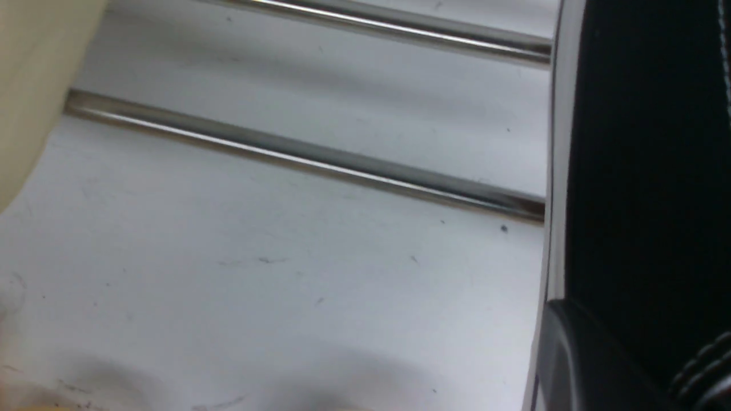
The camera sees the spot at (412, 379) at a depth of 0.23 m.
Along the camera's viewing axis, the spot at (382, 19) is 0.26 m out.
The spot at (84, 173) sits 0.27 m from the camera.
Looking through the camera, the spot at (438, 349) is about 0.24 m away.
